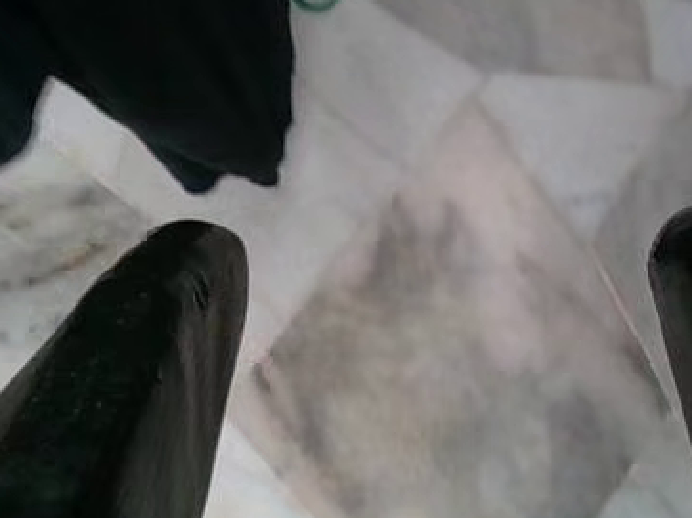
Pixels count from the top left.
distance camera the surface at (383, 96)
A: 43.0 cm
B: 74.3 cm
B

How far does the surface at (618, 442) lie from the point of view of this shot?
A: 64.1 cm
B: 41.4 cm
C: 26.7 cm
A

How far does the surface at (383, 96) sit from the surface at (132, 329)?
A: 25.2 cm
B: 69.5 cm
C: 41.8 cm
B

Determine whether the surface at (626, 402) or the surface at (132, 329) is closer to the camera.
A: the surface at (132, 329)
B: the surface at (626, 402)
A

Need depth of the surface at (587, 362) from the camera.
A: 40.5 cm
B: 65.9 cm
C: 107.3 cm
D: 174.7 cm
B

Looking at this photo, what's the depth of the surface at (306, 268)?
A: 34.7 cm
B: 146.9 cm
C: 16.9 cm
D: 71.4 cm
D

